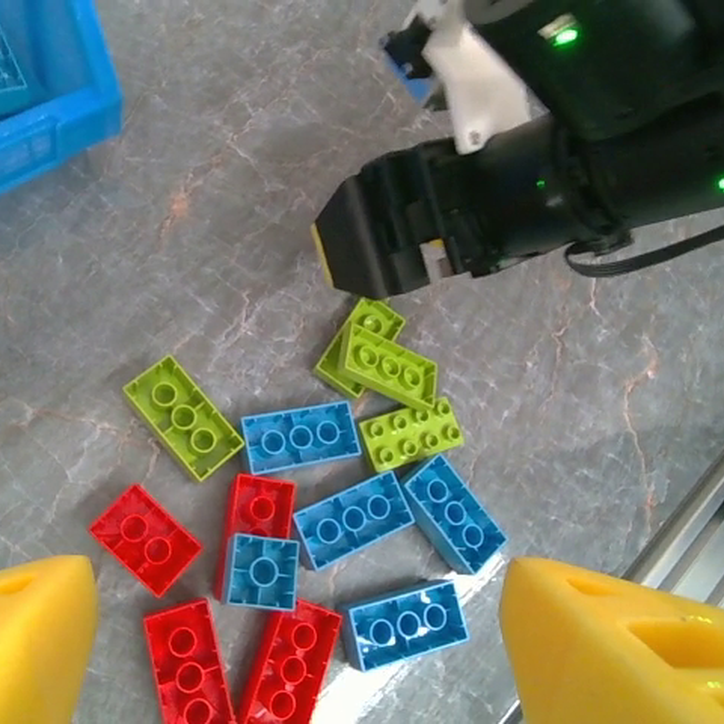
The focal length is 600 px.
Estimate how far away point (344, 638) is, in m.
0.312
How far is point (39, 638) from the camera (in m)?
0.075
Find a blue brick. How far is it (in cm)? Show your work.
Pixel: (408, 622)
Edges: (342, 642), (461, 607)
Size in pixels = sqrt((461 - 342)^2 + (642 - 607)^2) = 124 px
Real size: about 6.8 cm
Depth = focal length * real size / size in pixels = 600 * 6.8 / 124 = 32.9 cm
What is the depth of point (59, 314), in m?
0.334
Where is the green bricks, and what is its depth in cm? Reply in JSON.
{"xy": [388, 370], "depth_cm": 36.4}
